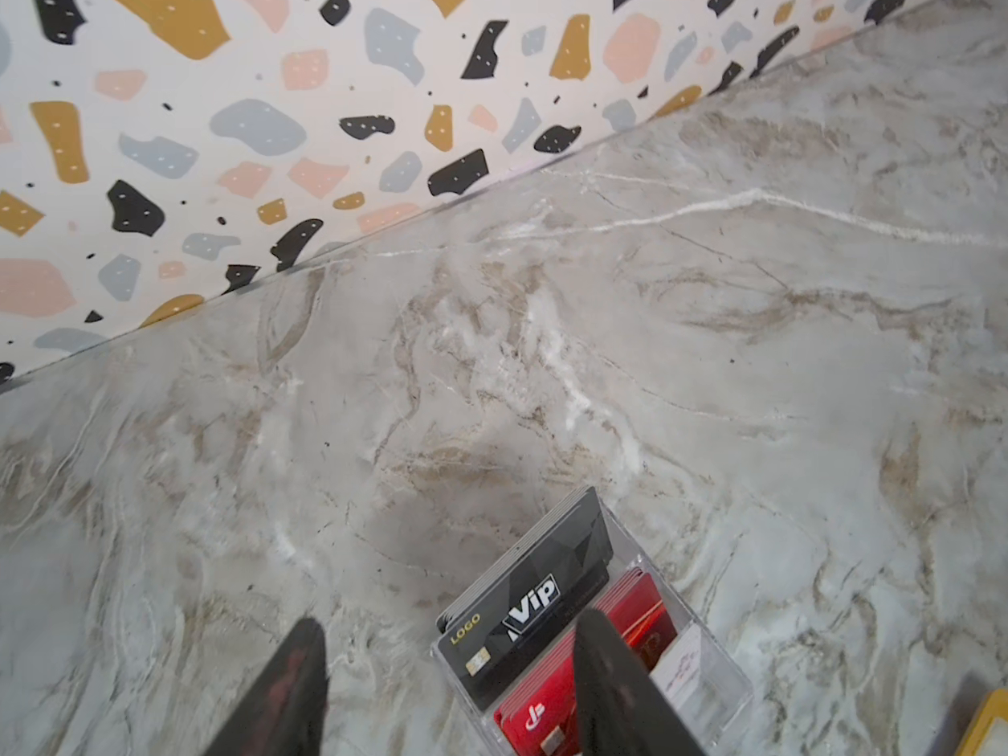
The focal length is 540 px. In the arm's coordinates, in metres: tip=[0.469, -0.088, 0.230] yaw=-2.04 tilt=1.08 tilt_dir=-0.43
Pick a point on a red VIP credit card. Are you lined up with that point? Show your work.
Red VIP credit card: pixel (536, 715)
Spot straight below the gripper: (470, 713)
Gap right in the image ≈ 0.027 m
Gap up in the image ≈ -0.001 m
Image right, in the arm's axes = (cos(yaw), sin(yaw)) = (cos(-2.04), sin(-2.04)) = (-0.452, -0.892)
Image up, in the arm's axes = (-sin(yaw), cos(yaw)) = (0.892, -0.452)
Move = gap right × image right + gap up × image up = 0.027 × (-0.452, -0.892) + (-0.001) × (0.892, -0.452) = (-0.013, -0.024) m
Goal = tip + move = (0.469, -0.088) + (-0.013, -0.024) = (0.456, -0.112) m
Distance to move = √((-0.013)² + (-0.024)²) = 0.027 m
Lined up (within 0.02 m)? 0.027 ≥ 0.02, so no
